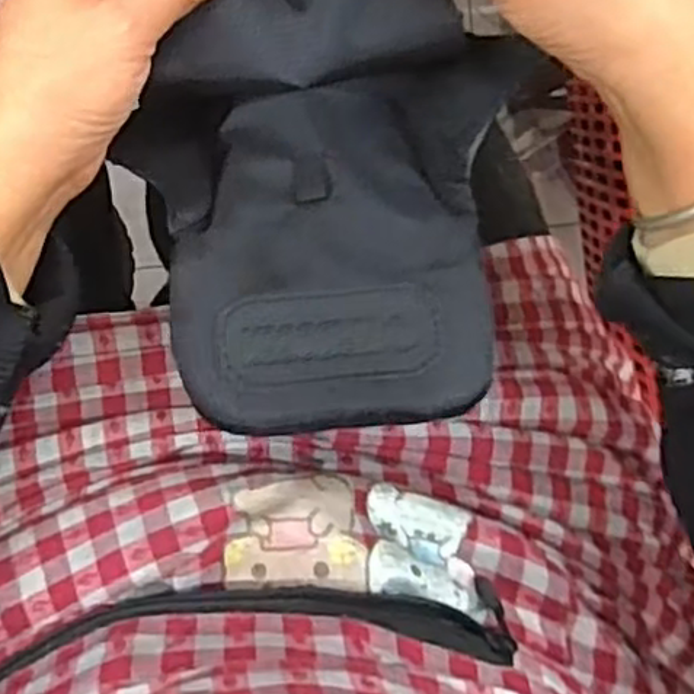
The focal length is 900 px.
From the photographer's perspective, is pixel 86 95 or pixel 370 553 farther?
pixel 370 553

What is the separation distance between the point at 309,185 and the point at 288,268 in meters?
0.033

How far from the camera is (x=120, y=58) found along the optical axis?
28.4 centimetres

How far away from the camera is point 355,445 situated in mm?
364

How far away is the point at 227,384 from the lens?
0.298 m

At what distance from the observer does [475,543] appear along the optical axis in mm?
352

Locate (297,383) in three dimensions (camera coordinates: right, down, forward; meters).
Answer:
(-0.017, 0.010, 0.297)

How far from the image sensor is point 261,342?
0.980 ft

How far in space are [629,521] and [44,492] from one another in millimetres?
235

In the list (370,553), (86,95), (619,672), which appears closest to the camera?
(86,95)

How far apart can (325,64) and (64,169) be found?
107mm

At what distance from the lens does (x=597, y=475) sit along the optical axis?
15.69 inches

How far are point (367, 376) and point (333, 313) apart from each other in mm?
23

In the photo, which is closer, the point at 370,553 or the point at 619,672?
the point at 370,553

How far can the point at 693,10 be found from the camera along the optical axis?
0.915 feet

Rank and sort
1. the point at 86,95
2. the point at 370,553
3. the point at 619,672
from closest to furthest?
the point at 86,95 → the point at 370,553 → the point at 619,672

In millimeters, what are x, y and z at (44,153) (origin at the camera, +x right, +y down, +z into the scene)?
(-101, -64, 284)

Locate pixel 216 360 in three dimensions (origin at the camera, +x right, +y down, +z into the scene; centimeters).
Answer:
(-4.4, 0.3, 30.0)

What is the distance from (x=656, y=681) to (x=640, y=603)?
0.088 feet

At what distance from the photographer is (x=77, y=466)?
1.160 feet

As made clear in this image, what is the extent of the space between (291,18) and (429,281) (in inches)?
4.40

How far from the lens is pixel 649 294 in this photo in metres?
0.313
